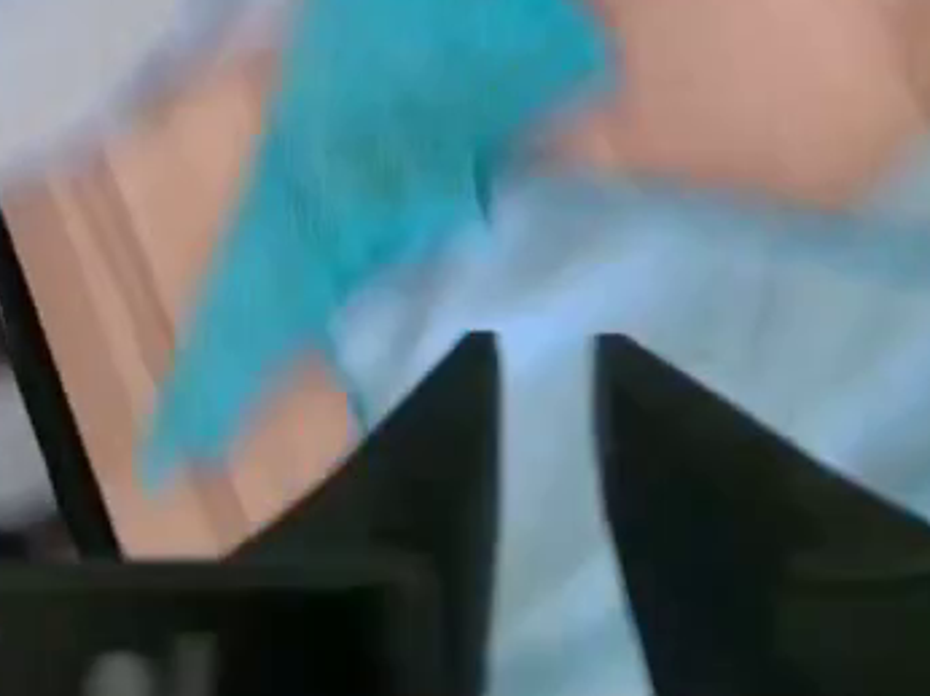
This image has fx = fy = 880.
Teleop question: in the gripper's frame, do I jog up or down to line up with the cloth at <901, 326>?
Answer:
down
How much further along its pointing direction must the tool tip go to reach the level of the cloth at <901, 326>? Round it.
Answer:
15 centimeters
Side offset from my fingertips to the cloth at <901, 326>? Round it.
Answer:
right: 12 centimeters
